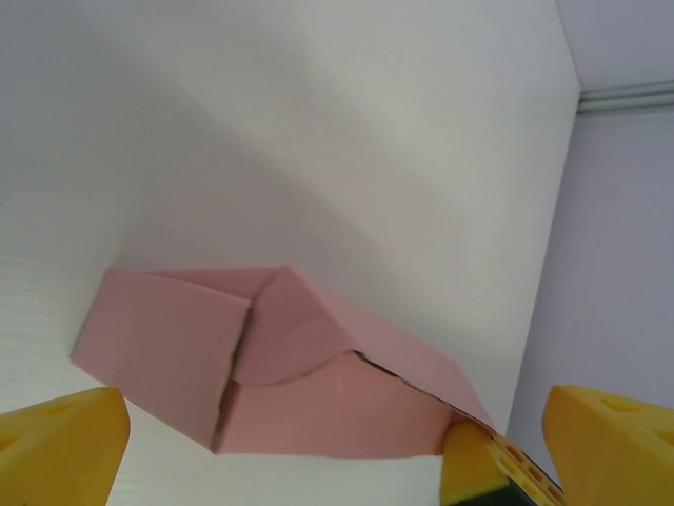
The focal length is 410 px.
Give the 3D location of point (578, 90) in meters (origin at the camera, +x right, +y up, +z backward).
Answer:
(0.427, 0.283, -0.711)

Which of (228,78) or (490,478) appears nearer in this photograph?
(490,478)

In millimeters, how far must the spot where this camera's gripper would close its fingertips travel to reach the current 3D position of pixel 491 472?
113

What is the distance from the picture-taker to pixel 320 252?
274 mm

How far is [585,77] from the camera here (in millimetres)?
699

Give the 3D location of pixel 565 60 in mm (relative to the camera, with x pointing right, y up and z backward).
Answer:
(355, 294, -626)

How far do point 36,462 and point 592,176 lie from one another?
2.657 feet

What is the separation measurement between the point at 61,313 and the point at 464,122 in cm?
37.1

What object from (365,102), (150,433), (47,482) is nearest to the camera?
(47,482)

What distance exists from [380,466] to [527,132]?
1.463ft

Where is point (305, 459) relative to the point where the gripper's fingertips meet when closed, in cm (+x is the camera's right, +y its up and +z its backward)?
(-2.1, -11.0, -19.6)

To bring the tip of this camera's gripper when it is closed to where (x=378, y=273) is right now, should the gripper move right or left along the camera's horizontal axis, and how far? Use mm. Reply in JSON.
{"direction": "right", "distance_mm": 34}

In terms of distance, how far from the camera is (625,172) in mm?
664

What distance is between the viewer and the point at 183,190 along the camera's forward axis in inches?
7.73

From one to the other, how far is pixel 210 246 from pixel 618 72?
75.8 centimetres

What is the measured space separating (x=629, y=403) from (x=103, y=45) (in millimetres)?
205

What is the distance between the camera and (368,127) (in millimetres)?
294

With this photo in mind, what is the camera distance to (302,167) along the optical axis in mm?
252

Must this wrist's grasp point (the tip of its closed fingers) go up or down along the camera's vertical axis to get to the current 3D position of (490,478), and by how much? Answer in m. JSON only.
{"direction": "down", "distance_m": 0.058}

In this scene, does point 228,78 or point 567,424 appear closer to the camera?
point 567,424

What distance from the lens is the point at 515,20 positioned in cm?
46.8

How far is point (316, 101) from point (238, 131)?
6.2 centimetres

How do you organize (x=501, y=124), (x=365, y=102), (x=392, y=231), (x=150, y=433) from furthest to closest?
1. (x=501, y=124)
2. (x=392, y=231)
3. (x=365, y=102)
4. (x=150, y=433)

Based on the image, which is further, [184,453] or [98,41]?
[184,453]

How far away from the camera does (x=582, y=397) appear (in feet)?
0.269

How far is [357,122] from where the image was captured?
0.284m

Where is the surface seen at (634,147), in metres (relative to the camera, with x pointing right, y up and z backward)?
(0.491, 0.173, -0.666)
